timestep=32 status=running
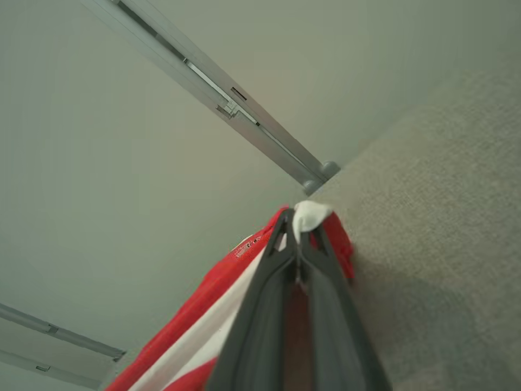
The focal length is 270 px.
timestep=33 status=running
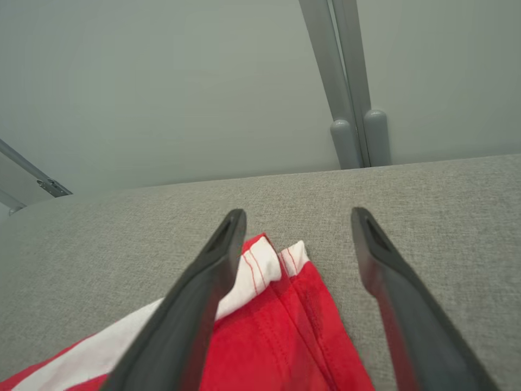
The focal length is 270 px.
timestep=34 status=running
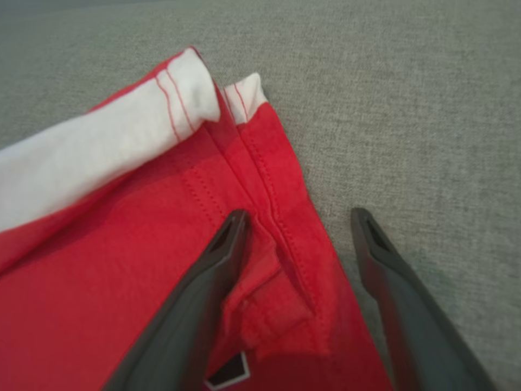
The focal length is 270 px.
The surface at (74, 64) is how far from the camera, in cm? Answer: 18.2
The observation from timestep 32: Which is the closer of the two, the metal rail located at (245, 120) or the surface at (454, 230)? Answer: surface at (454, 230)
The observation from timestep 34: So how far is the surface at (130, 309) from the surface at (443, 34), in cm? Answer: 18.7
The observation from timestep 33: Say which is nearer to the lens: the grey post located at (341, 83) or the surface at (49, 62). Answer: grey post located at (341, 83)
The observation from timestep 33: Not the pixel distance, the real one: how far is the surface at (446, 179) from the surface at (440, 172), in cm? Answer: 0.7
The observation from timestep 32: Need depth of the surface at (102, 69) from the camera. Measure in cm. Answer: 49.8
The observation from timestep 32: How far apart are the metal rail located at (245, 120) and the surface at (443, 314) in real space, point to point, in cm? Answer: 50.0
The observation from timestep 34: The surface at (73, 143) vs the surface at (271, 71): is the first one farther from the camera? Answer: No.
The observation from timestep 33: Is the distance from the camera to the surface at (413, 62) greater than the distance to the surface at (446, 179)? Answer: Yes.
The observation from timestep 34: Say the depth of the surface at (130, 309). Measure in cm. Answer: 10.1
